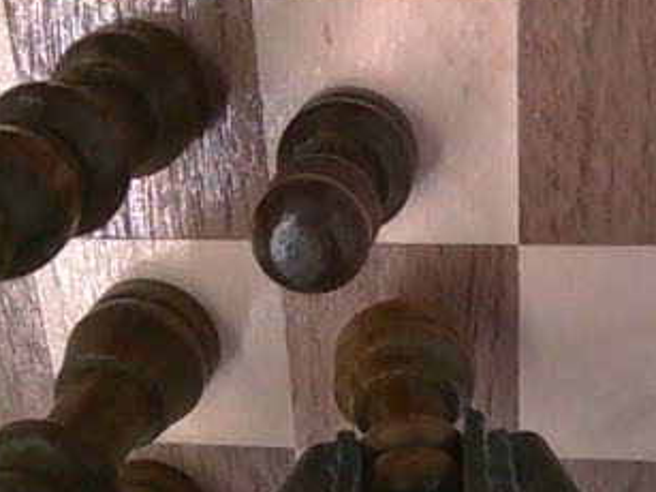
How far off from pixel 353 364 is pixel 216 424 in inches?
1.26

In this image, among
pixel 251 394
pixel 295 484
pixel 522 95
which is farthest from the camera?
pixel 251 394

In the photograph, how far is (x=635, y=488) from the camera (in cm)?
12.0

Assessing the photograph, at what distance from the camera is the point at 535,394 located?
0.383ft

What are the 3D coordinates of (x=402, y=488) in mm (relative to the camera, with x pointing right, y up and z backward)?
(7, -21, -82)

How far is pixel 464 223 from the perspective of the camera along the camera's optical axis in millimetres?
109

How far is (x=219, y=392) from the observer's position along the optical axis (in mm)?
126

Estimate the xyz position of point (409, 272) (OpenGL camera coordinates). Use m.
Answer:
(0.010, -0.003, -0.113)

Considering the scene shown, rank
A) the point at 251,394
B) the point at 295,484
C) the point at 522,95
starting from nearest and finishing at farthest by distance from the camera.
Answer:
the point at 295,484 → the point at 522,95 → the point at 251,394

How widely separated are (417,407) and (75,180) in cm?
4.0

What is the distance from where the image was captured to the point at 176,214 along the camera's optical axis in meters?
0.12

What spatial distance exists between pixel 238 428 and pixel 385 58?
0.06 m

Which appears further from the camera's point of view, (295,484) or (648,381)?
(648,381)

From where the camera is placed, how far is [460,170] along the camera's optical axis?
0.11m

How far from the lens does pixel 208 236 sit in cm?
11.6

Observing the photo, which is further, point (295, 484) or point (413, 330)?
point (413, 330)

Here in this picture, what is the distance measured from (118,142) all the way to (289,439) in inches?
2.20

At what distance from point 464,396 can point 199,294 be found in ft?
0.12

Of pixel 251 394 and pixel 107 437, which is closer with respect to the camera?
pixel 107 437

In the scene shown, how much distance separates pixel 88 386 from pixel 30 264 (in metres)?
0.03

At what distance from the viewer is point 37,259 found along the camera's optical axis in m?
0.08

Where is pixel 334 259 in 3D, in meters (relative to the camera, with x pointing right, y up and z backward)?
(0.001, -0.001, -0.084)

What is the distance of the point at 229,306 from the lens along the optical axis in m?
0.12
